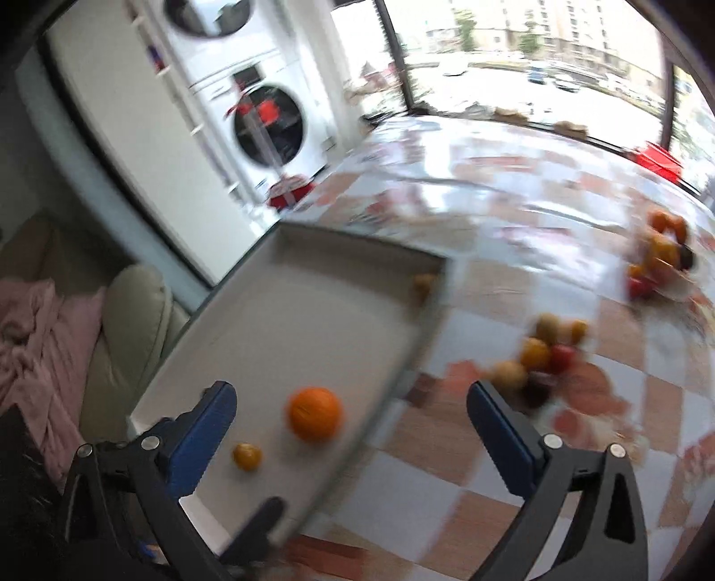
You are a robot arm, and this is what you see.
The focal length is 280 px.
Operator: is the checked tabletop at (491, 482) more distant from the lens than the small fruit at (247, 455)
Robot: No
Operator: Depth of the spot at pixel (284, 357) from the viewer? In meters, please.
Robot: Around 0.234 meters
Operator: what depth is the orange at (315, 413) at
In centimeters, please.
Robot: Around 16.3 centimeters
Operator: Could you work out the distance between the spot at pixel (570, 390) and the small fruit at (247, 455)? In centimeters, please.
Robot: Around 24.3 centimeters
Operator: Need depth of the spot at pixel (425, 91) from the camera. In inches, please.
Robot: Around 54.2 inches
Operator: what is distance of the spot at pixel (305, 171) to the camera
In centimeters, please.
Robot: Around 152.1 centimeters
